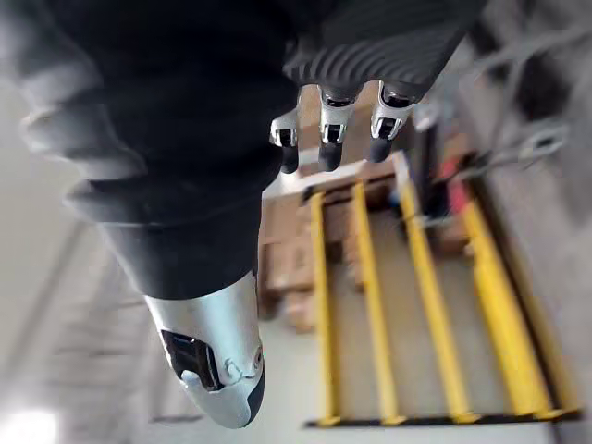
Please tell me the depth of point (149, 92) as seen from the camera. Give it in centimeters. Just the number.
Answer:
5.2
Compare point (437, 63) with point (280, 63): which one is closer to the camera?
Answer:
point (280, 63)
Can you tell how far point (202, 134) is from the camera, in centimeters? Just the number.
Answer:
6.1
